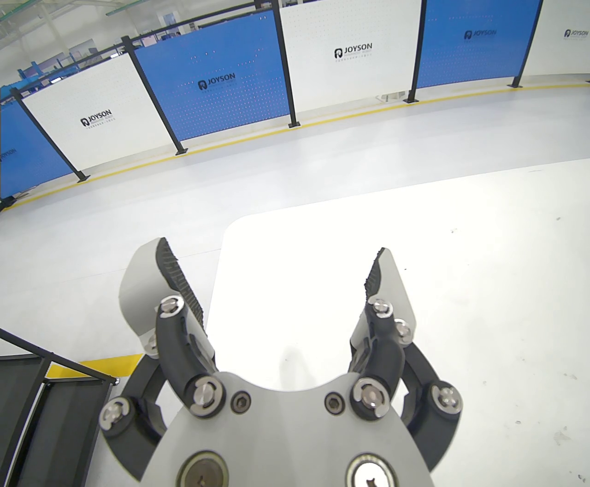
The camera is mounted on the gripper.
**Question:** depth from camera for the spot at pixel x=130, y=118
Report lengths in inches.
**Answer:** 92.5 in

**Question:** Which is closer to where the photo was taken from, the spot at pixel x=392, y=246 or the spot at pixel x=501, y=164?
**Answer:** The spot at pixel x=392, y=246

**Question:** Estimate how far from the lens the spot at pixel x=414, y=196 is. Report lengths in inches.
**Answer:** 16.0 in

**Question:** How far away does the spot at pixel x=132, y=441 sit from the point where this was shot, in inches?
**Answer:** 2.4 in

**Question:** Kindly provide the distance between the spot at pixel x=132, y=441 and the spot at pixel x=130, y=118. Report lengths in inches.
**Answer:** 127.0 in

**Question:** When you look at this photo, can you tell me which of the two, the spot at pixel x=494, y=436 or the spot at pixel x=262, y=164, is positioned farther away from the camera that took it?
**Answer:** The spot at pixel x=262, y=164

